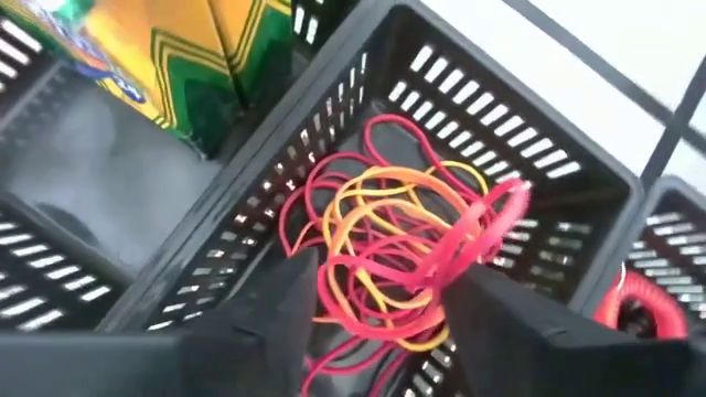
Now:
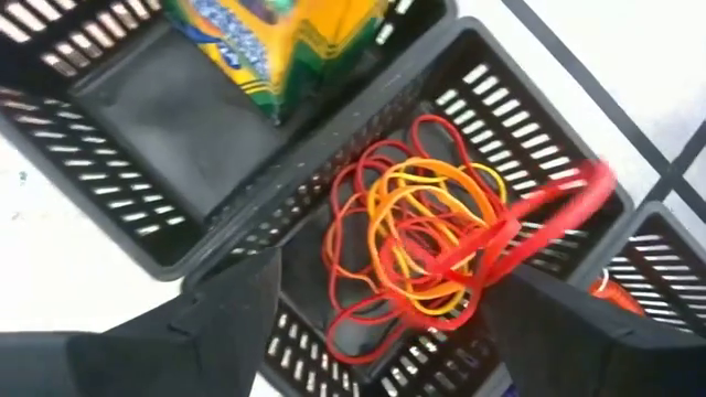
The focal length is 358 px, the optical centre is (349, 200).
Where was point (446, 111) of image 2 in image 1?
[402, 107]
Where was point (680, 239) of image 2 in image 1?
[703, 214]
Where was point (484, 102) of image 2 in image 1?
[440, 89]
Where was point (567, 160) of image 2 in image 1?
[550, 142]
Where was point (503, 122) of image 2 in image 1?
[468, 110]
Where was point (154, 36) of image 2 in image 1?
[41, 84]
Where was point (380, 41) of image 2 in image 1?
[309, 39]
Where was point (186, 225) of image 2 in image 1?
[112, 295]
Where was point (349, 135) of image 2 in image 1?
[266, 163]
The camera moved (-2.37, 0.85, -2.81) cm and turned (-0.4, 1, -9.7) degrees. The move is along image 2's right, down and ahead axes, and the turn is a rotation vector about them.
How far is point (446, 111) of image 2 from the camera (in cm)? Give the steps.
Match in image 1: (402, 107)
Lens distortion: small
With the camera's turn undone = (402, 107) rotated by (0.4, -1, 9.7) degrees = (411, 114)
Parallax in x = 411 - 446 = -35 px
Pixels from centre = 411 - 349 = 62 px
Depth = (focal length * move right - pixels from centre * move ahead) / parallax = (358 * (-2.37) - 62 * (-2.81)) / (-35) = (-848.46 - (-174.22)) / (-35) = -674.24 / (-35) = 19.3 cm
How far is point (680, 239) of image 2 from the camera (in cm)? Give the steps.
Match in image 1: (703, 214)
Lens distortion: small
With the camera's turn undone = (703, 214) rotated by (0.4, -1, 9.7) degrees = (684, 269)
Parallax in y = 269 - 239 = 30 px
Pixels from centre = 269 - 200 = 69 px
Depth = (focal length * move down - pixels from centre * move ahead) / parallax = (358 * 0.85 - 69 * (-2.81)) / 30 = (304.3 - (-193.89)) / 30 = 498.19 / 30 = 16.6 cm
